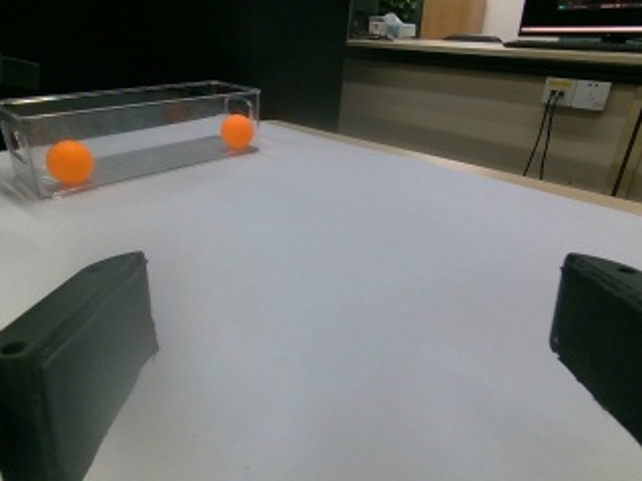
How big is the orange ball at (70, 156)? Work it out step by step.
Actual size: about 3.8 cm
Opposite edges: (70, 141), (70, 183)
Size in the image = 183 - 141 = 42 px
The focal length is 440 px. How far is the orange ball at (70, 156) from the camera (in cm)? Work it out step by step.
Depth = focal length * actual size / size in the image = 440 * 3.8 / 42 = 39.8 cm
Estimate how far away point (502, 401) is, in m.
0.189
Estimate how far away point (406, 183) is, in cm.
44.1
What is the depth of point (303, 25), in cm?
113.1
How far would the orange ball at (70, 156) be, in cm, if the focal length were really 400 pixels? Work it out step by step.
Depth = focal length * actual size / size in the image = 400 * 3.8 / 42 = 36.2 cm
